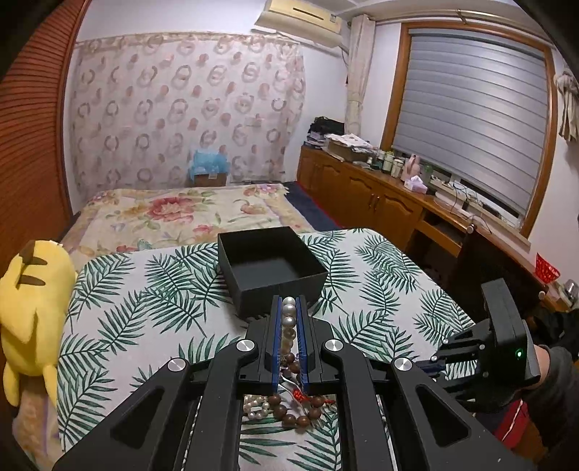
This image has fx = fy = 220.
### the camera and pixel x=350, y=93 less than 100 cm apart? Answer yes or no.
No.

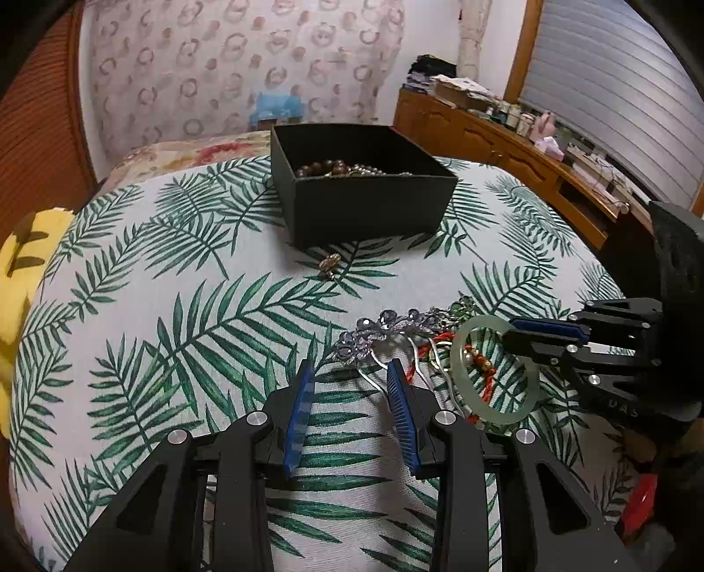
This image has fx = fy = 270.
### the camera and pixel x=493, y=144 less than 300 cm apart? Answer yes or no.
Yes.

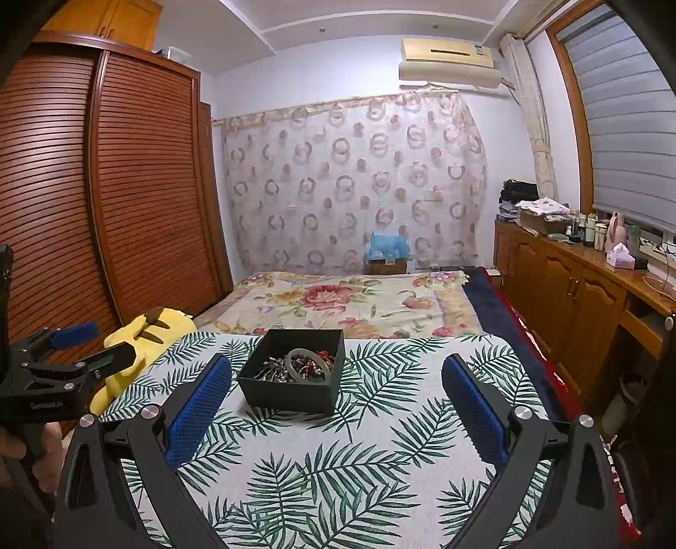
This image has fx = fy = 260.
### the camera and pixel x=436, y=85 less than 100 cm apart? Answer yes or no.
No.

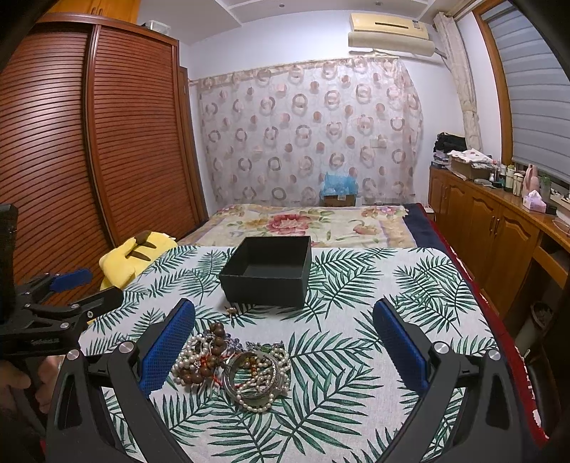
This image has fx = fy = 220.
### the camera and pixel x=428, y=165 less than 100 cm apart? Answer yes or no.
No.

